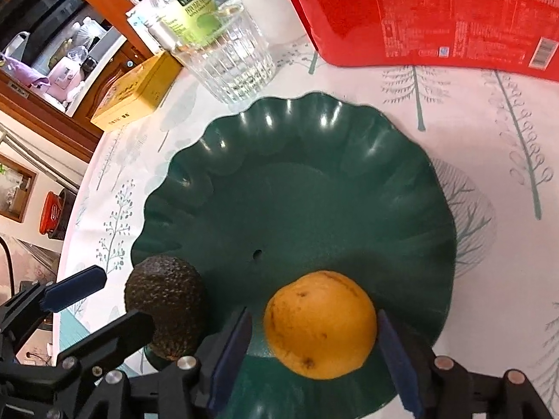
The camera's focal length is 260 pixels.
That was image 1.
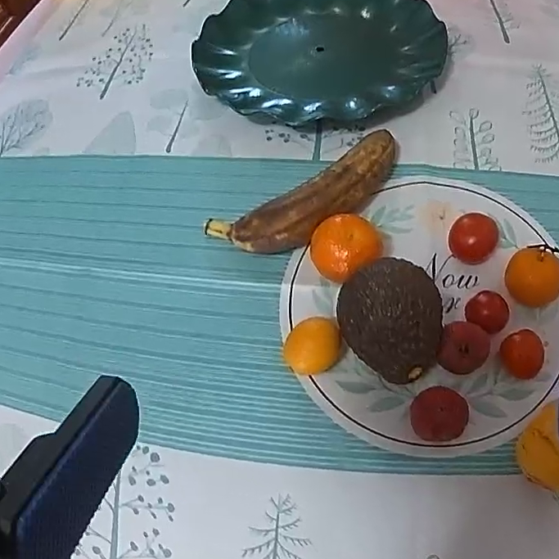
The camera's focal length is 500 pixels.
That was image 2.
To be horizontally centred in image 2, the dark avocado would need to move left.
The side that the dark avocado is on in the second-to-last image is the left.
